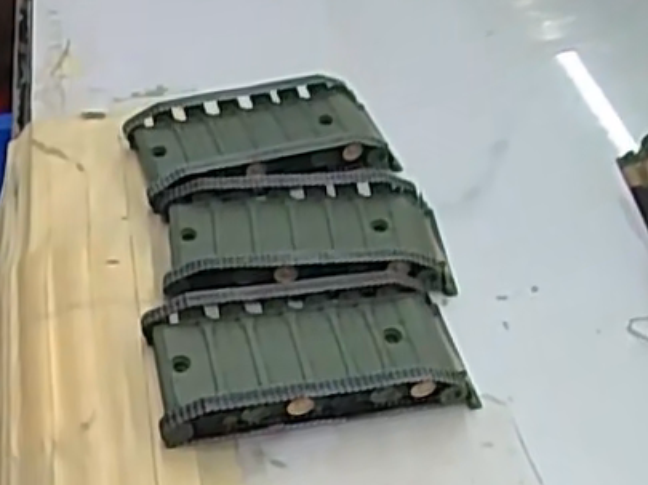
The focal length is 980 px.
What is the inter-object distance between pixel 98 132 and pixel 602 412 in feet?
0.700

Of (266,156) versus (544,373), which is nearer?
(544,373)

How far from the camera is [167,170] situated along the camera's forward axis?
0.350 m

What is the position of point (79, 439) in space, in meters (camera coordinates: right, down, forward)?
(-0.070, 0.056, 0.281)

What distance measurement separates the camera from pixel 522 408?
309mm

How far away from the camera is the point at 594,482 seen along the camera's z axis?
292 mm

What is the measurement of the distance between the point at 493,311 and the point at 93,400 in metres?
0.137

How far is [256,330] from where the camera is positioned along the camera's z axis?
30.1cm

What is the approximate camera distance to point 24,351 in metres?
0.305

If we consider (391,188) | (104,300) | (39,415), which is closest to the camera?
(39,415)

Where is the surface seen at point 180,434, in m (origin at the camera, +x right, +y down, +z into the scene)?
(-0.041, 0.054, 0.276)

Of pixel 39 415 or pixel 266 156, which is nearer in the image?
pixel 39 415

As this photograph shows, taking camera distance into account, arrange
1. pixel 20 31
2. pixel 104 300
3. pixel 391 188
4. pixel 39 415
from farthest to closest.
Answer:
pixel 20 31 → pixel 391 188 → pixel 104 300 → pixel 39 415

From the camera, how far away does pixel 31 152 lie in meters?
0.375

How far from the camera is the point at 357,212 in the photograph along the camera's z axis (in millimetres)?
345

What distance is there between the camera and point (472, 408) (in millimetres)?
306

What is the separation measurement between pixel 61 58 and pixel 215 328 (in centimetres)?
17.3

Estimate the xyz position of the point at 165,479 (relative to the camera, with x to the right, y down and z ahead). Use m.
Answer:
(-0.044, 0.066, 0.275)

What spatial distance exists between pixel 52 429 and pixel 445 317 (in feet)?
0.440

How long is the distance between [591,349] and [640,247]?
56mm

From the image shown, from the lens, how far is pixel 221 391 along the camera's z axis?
27.6cm

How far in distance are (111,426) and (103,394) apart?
11 millimetres

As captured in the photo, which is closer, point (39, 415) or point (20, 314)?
point (39, 415)
